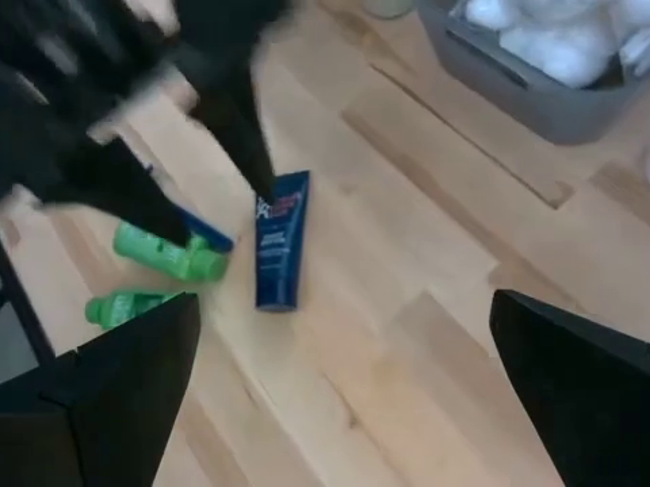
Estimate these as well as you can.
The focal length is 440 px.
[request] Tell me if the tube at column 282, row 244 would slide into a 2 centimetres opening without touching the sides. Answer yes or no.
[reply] No.
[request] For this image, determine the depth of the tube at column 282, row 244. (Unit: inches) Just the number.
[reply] 12.0
